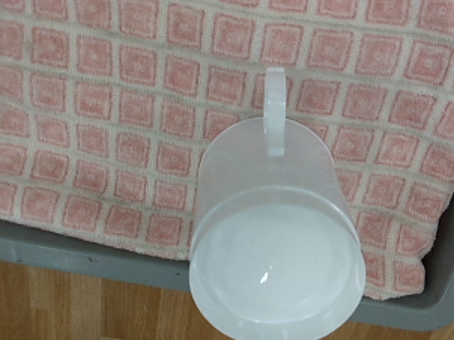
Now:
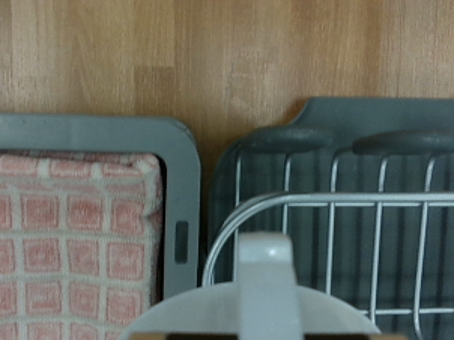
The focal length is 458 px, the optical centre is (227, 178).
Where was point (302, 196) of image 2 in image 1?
out of view
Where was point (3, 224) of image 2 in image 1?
out of view
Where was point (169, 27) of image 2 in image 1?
out of view
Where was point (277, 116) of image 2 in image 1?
out of view
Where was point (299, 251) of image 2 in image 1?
out of view
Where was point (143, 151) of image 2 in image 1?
out of view
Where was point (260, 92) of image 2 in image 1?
out of view
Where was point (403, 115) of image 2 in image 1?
out of view
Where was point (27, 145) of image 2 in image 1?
out of view
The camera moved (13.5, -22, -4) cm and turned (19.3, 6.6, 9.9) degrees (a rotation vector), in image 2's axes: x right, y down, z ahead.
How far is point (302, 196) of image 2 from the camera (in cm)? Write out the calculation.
Match in image 1: out of view, so can't triangulate
Depth by eye: about 21.8 cm
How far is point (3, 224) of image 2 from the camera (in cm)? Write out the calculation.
Match in image 1: out of view, so can't triangulate
Depth by eye: about 22.9 cm
